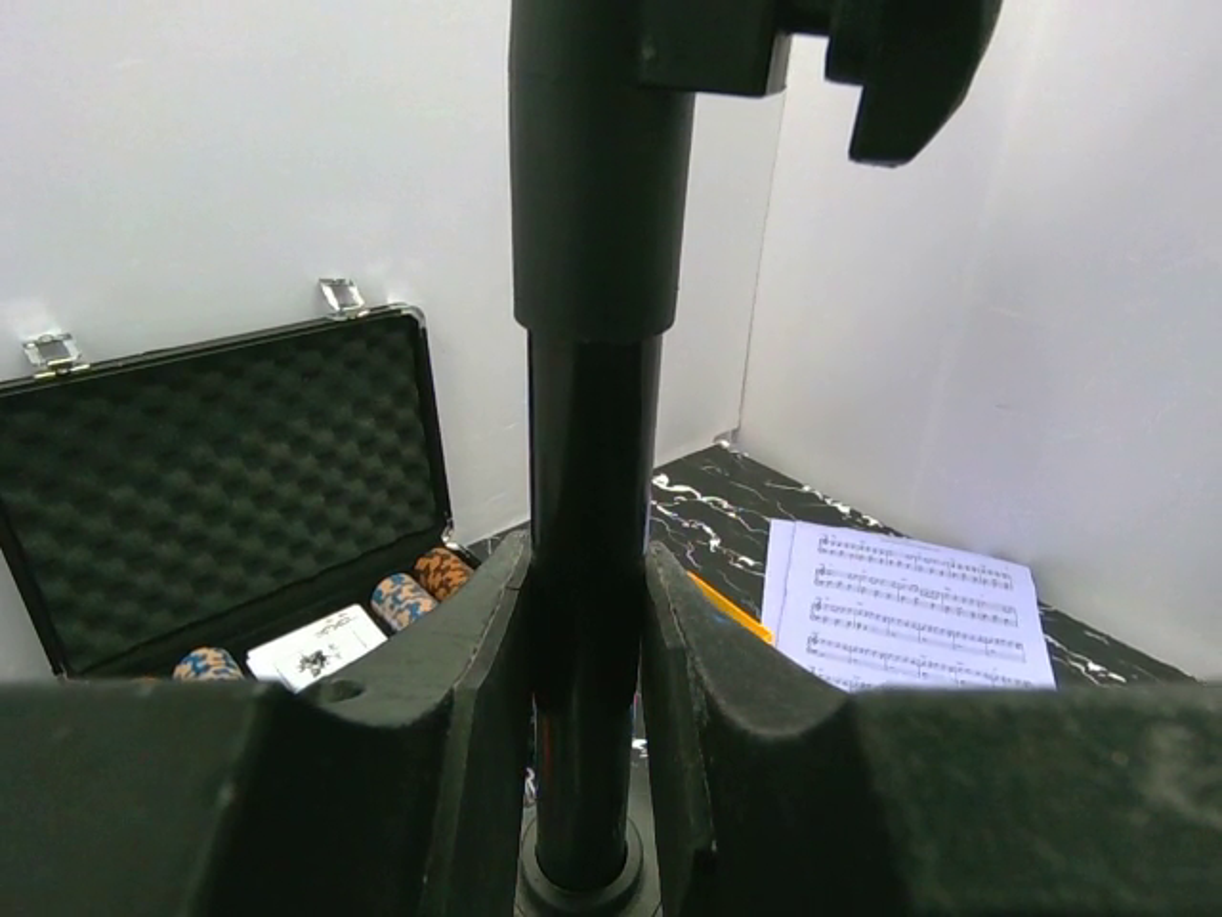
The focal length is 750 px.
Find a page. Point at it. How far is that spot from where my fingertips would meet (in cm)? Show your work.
Where the fingertips would meet: at (587, 556), depth ≈ 14.9 cm
Page: at (881, 610), depth ≈ 63.8 cm
Forward = object depth - fingertip depth = 63.8 - 14.9 = 48.9 cm
Right of the fingertips ≈ 24.5 cm
Down from the fingertips ≈ 10.6 cm
Distance = √(forward² + right² + down²) = √(48.9² + 24.5² + 10.6²) = 55.7 cm
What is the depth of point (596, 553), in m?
0.110
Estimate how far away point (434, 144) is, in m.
0.554
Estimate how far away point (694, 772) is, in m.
0.072
